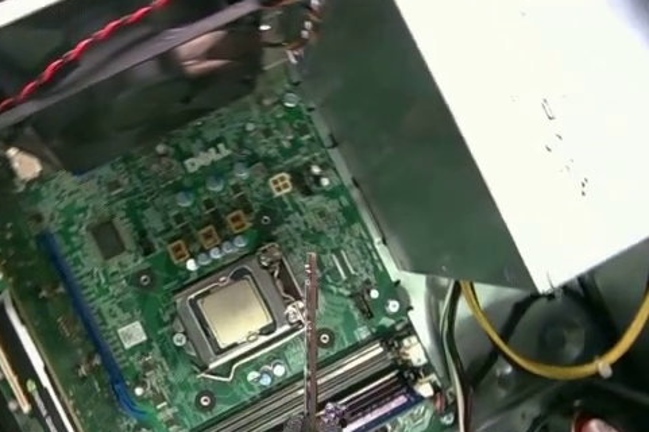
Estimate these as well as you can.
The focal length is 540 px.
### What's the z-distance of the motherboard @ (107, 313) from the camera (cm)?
Roughly 29.6 centimeters from the viewpoint.

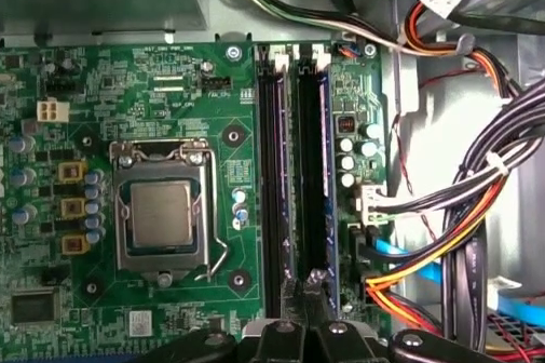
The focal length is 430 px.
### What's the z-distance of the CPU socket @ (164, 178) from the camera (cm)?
Roughly 21.7 centimeters from the viewpoint.

